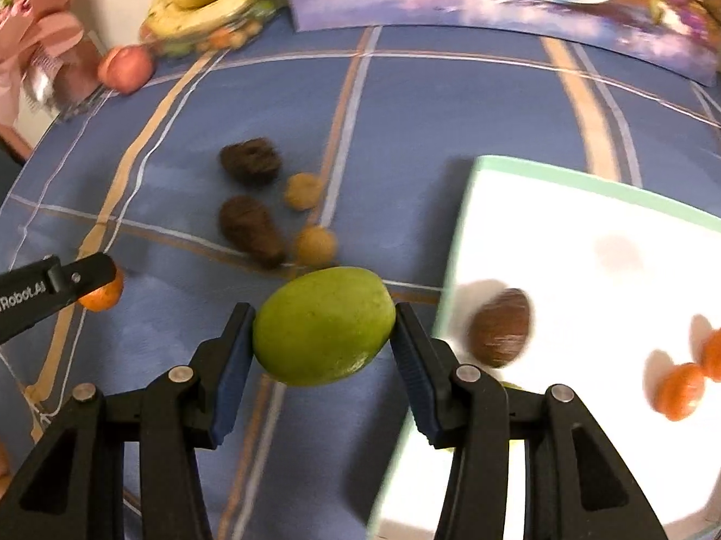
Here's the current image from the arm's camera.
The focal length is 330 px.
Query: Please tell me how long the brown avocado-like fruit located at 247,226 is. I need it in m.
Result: 0.053 m.
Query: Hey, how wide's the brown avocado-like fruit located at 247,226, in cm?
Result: 3.0 cm.
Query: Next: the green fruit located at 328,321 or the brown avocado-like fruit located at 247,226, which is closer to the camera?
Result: The green fruit.
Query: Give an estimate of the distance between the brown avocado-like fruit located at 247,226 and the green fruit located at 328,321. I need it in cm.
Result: 12.7 cm.
